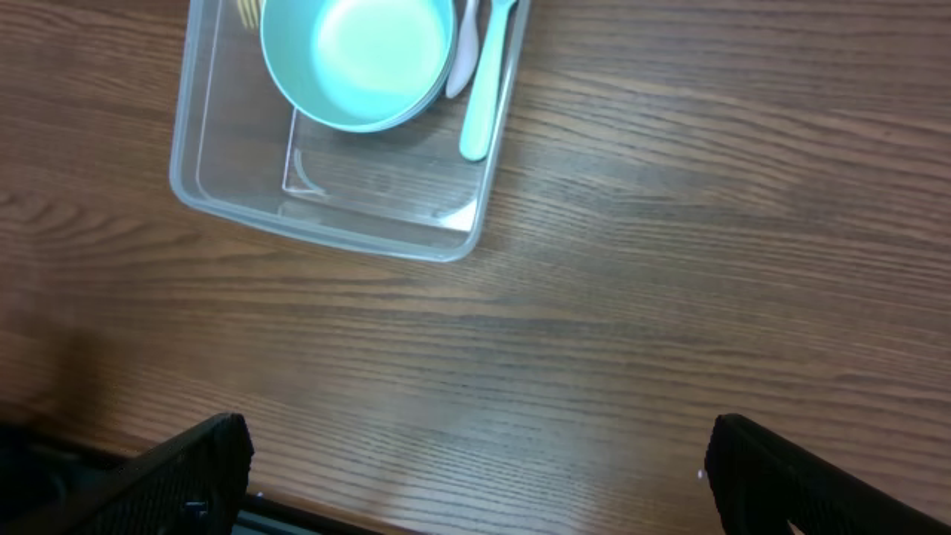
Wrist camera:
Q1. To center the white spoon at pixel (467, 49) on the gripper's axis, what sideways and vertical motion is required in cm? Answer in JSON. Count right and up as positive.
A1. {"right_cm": -0.5, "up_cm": 6.9}

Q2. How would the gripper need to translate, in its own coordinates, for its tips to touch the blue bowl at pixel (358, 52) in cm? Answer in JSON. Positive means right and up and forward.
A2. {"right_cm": -8.0, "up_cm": 6.7, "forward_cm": 29.4}

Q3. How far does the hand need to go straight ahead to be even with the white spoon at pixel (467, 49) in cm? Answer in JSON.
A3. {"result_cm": 28.7}

